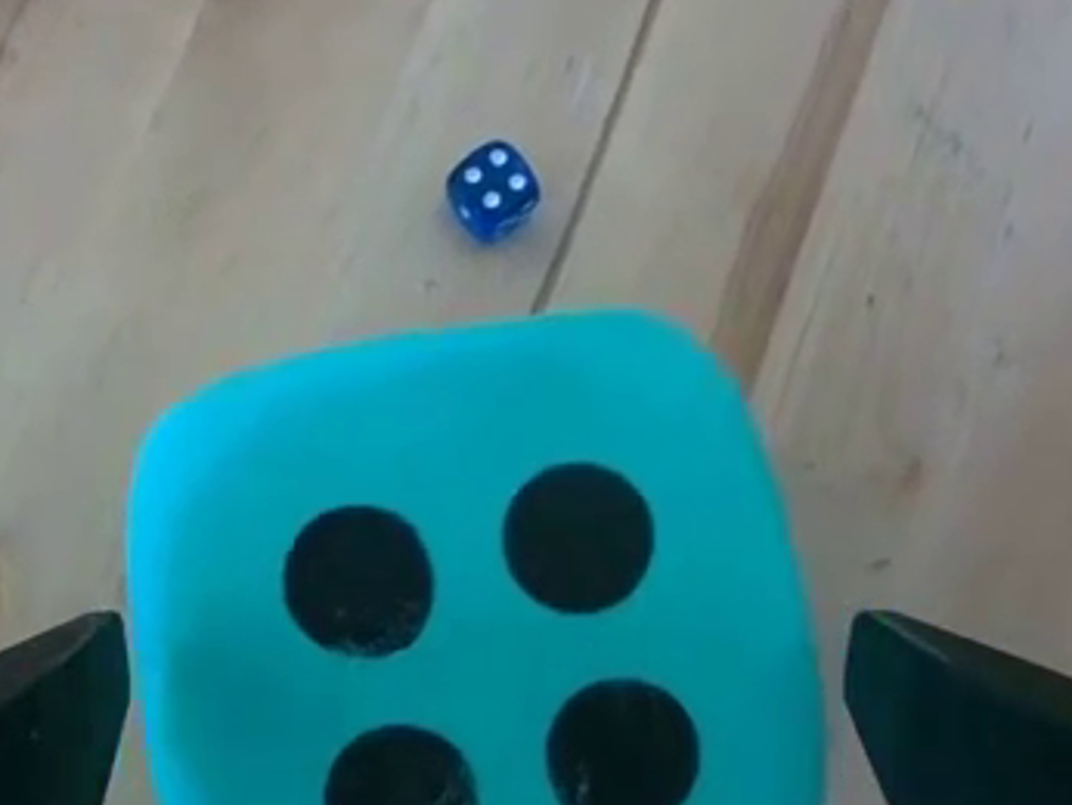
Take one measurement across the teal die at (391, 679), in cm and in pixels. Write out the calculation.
Actual span ≈ 7.7 cm
Endpoints: (142, 732), (806, 593)
Apparent span = √((806 - 142)² + (732 - 593)²) = 678 px
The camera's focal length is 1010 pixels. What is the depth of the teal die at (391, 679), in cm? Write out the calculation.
Depth = focal length × actual span / apparent span = 1010 × 7.7 / 678 = 11.5 cm
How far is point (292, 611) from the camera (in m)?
0.11
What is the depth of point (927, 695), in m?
0.09
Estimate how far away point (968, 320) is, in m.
0.20
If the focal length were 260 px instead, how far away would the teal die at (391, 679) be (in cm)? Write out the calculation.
Depth = focal length × actual span / apparent span = 260 × 7.7 / 678 = 3.0 cm
